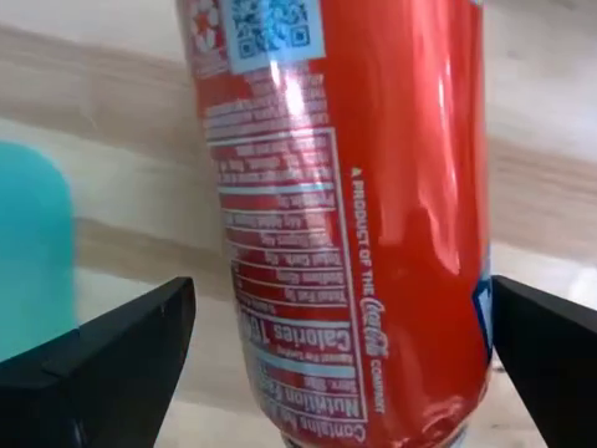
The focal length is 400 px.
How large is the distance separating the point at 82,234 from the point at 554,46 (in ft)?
0.544

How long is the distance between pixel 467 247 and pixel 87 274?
12.3cm

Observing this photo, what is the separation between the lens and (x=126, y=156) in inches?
5.18

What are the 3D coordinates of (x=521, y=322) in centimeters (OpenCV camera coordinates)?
(5.0, 2.2, 8.9)

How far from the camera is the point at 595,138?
0.133 m

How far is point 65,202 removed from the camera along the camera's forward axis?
133 mm

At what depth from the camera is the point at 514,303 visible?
91 mm

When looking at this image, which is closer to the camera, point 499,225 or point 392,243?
point 392,243

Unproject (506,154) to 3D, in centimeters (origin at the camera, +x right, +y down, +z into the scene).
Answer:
(7.0, -2.3, 13.4)

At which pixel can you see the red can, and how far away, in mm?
(355,213), 73 mm

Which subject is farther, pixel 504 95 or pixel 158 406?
pixel 504 95

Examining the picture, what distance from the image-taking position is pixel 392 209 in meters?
0.073

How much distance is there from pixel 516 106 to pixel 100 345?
0.136 metres

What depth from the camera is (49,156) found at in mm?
130

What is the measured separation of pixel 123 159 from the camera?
13.2cm

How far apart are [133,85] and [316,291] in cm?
9.3

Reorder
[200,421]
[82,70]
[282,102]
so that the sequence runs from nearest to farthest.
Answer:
1. [282,102]
2. [82,70]
3. [200,421]

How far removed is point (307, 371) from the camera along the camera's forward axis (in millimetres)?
81
